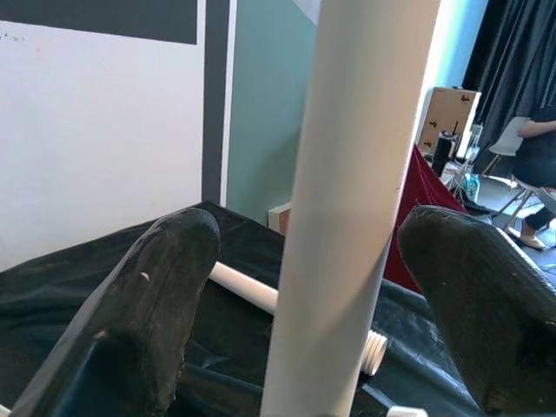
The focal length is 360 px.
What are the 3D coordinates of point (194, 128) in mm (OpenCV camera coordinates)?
(-216, -195, 867)

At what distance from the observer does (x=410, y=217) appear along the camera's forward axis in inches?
3.79

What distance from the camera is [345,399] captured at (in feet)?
0.323

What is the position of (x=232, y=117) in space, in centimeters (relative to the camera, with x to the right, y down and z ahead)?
(-13.8, -25.0, 98.7)

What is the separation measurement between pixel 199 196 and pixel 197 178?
0.166 feet

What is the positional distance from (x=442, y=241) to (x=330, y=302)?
0.103 ft

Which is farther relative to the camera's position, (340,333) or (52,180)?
(52,180)

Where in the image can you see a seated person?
(535, 165)

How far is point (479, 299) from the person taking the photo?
0.068 metres

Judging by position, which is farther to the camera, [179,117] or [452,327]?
[179,117]

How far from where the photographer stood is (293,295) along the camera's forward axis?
95 mm

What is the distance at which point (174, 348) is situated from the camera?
0.069 m

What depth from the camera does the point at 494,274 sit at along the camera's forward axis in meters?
0.065

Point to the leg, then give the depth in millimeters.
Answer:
[347,217], 90 millimeters

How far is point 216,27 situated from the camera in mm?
828

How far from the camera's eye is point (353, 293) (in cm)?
9.1

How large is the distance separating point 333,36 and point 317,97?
0.014 metres

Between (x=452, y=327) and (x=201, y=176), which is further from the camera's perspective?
(x=201, y=176)

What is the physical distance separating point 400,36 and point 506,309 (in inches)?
2.36
